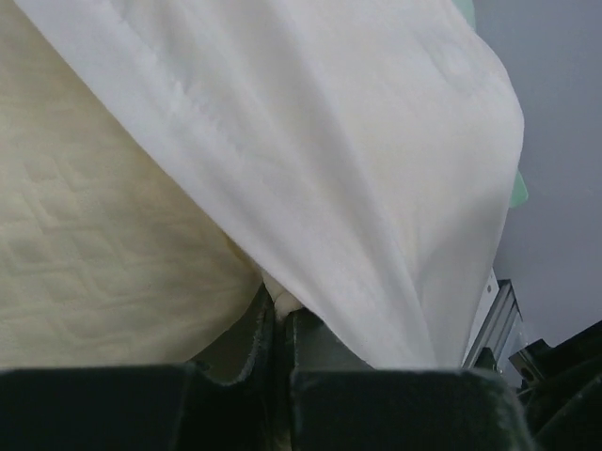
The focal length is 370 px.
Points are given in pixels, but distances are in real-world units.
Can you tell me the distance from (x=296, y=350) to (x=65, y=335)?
0.236 ft

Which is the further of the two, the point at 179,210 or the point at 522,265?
the point at 522,265

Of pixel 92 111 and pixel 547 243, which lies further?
pixel 547 243

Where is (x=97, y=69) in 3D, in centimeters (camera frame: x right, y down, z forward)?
(-6.8, -5.2, 11.7)

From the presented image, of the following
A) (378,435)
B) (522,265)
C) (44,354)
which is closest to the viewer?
(378,435)

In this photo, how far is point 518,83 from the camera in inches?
23.91

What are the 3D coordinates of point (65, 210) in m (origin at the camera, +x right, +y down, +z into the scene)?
(-0.073, -0.005, 0.109)

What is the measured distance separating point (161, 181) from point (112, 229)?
2.2 centimetres

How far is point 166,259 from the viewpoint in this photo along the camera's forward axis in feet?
0.41

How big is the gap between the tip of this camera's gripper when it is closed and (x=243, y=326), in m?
0.05

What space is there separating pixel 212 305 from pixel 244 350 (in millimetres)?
53

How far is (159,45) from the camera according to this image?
0.13 m

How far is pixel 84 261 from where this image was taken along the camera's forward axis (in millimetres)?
110

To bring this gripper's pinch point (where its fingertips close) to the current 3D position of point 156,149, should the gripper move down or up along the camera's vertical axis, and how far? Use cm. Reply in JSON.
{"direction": "up", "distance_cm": 5.0}

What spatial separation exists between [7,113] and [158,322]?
0.256ft

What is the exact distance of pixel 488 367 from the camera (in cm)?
59.4

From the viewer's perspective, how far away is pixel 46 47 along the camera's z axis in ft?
0.38

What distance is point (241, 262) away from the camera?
13.8 cm

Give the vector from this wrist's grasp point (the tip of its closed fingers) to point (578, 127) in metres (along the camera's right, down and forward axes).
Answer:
(0.444, -0.187, 0.432)

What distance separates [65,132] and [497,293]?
2.462 ft

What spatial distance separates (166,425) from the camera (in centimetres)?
3.1

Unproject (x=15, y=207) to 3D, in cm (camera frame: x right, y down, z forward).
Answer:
(-8.3, -0.6, 10.3)

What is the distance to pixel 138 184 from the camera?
0.12m

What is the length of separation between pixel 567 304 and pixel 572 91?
0.39 m

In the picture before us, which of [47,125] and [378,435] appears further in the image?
[47,125]

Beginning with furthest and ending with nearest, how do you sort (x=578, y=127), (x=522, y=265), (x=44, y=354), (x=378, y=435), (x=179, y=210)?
(x=522, y=265) → (x=578, y=127) → (x=179, y=210) → (x=44, y=354) → (x=378, y=435)

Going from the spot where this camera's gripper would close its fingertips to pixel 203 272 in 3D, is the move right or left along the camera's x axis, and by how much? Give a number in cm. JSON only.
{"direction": "left", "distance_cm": 2.9}
